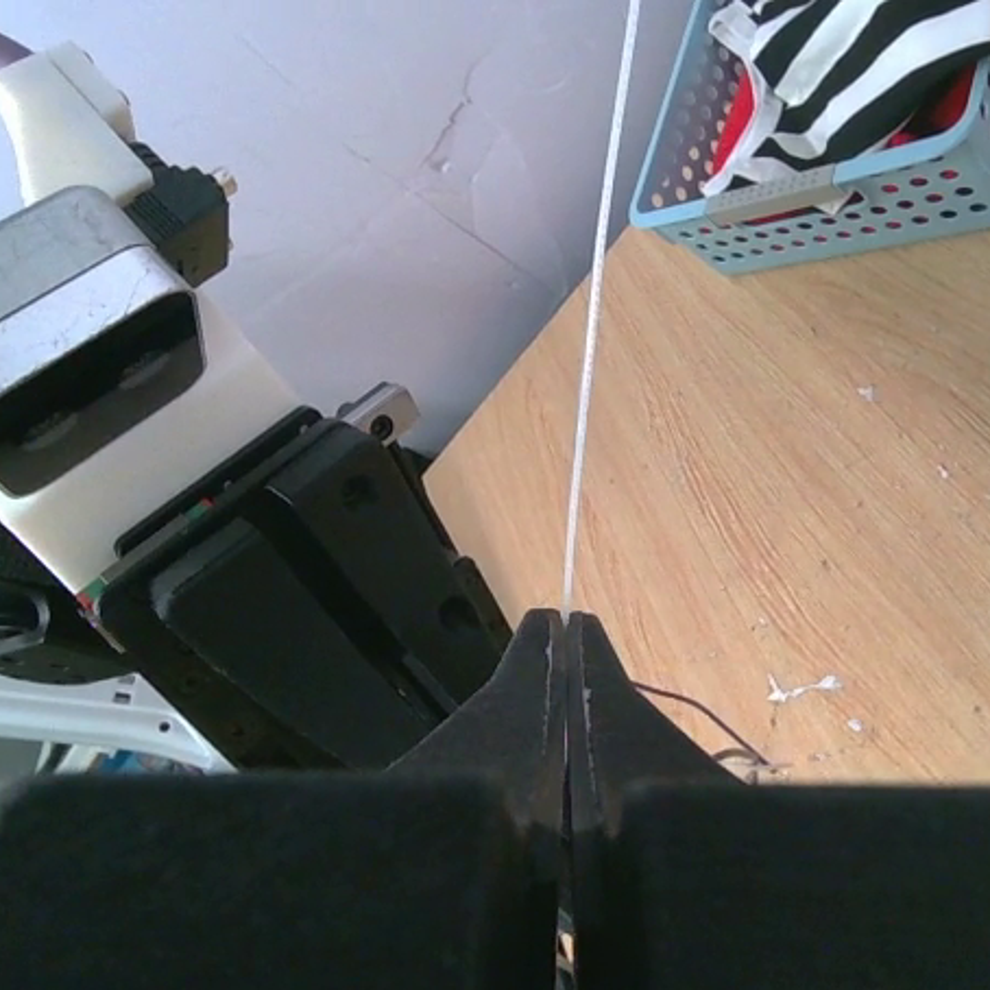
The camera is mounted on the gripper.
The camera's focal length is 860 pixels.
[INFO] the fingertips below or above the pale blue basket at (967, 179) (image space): Below.
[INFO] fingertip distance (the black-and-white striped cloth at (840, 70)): 39.5 cm.
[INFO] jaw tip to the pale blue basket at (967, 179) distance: 34.7 cm.
